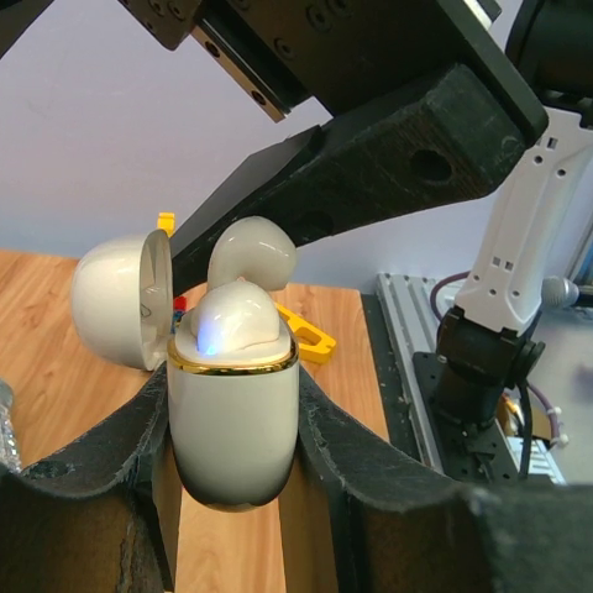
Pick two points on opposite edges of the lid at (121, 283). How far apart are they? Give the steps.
True span ~ 2.1 cm
Endpoints: (121, 237), (121, 365)
Span in pixels = 365 - 237 = 128 px
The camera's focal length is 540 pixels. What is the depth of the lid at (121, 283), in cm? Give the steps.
Depth = focal length * true span / span in pixels = 540 * 2.1 / 128 = 8.9 cm
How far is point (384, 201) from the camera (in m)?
0.109
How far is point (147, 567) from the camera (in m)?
0.070
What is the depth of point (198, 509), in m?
0.459
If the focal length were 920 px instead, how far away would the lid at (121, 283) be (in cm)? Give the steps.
Depth = focal length * true span / span in pixels = 920 * 2.1 / 128 = 15.1 cm
